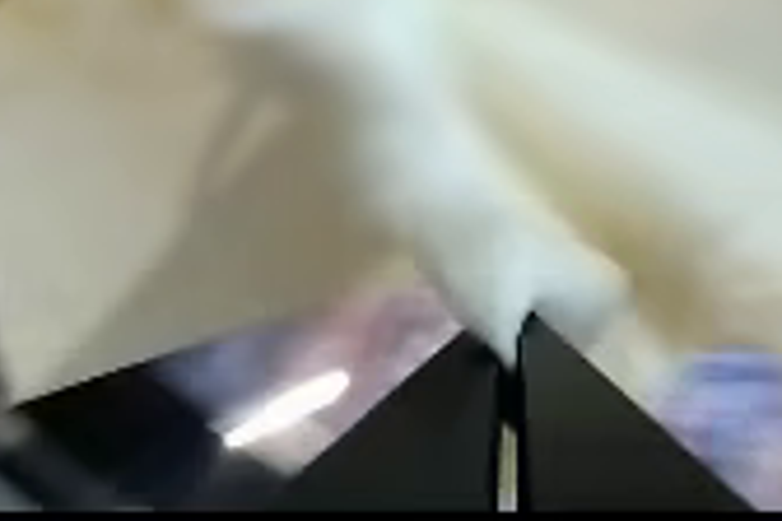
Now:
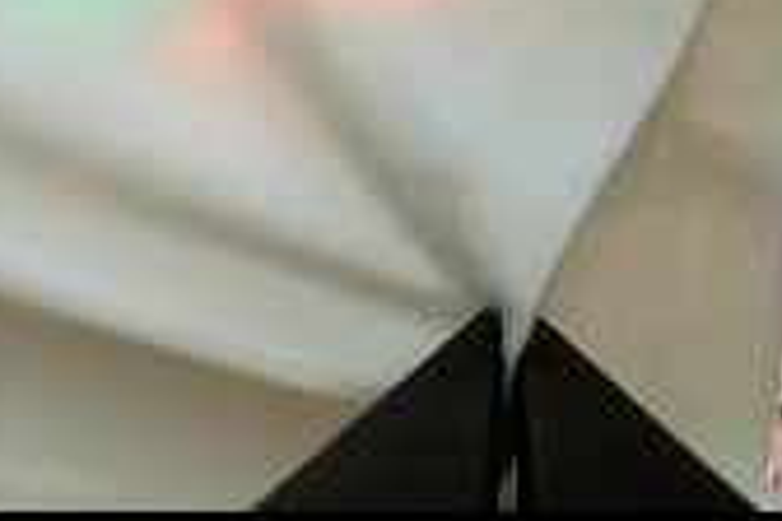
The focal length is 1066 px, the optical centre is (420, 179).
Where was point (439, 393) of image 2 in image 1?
on the gripper
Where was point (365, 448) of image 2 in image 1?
on the gripper
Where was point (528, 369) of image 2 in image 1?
on the gripper
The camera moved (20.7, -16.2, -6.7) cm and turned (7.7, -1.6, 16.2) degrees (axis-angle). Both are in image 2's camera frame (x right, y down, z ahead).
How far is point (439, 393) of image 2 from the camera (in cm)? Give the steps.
Same point in image 1: it moves with the camera, so can't triangulate
Estimated depth ≈ 13.1 cm
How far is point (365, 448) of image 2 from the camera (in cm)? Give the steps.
Same point in image 1: it moves with the camera, so can't triangulate
Estimated depth ≈ 11.6 cm
